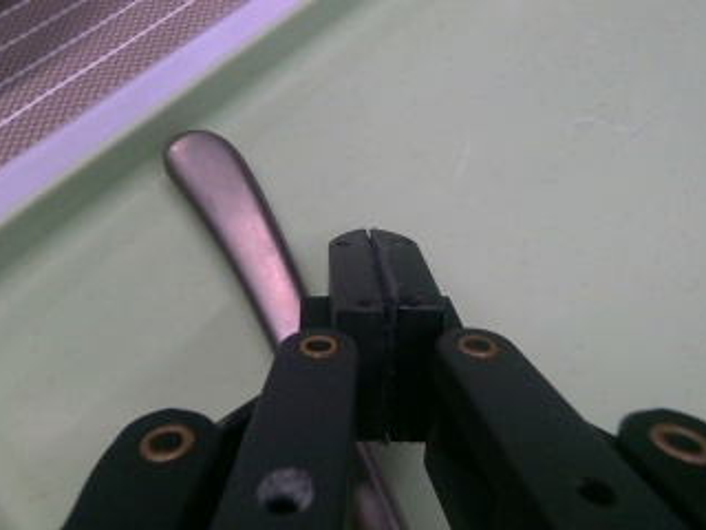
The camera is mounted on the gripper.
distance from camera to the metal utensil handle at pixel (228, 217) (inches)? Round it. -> 5
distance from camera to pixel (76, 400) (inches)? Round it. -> 4
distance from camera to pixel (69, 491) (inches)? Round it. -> 4
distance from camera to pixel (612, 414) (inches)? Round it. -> 4
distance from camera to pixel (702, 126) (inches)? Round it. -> 6
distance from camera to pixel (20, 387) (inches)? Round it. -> 4
